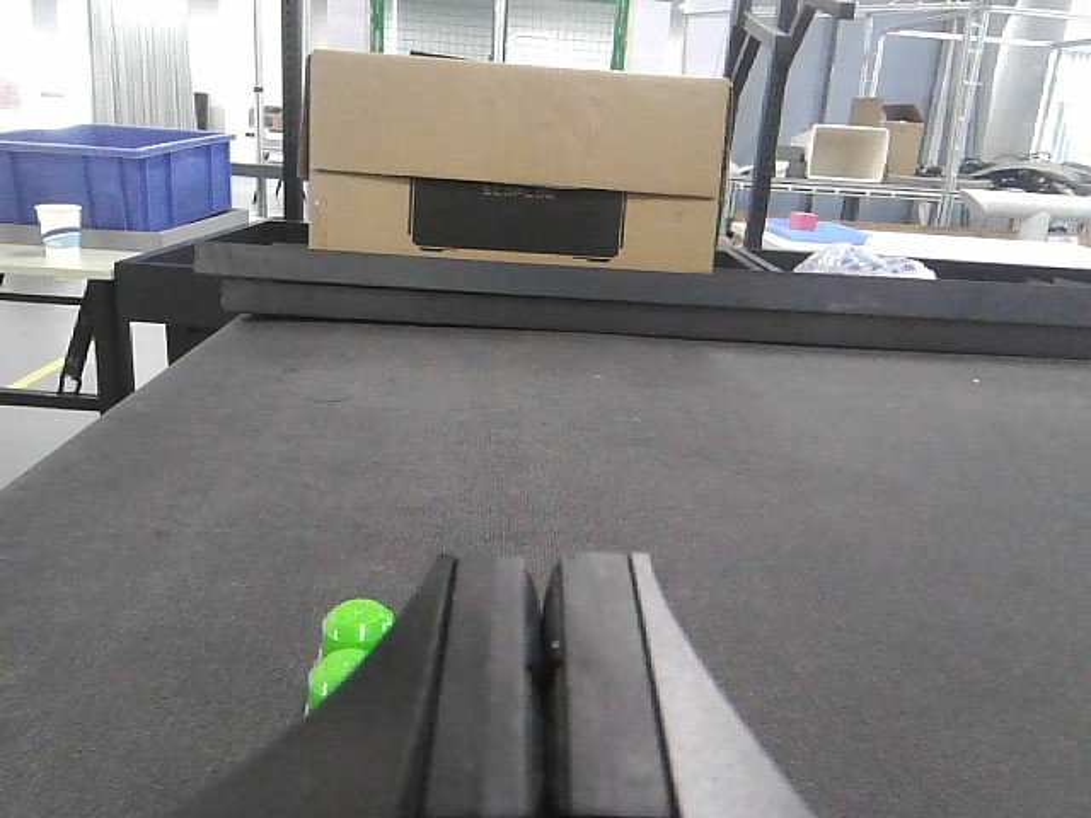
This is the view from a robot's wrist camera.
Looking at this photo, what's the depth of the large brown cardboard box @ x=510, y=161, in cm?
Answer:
91.2 cm
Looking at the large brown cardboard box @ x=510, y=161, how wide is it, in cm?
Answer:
20.9 cm
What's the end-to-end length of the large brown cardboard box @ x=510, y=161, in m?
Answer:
0.452 m
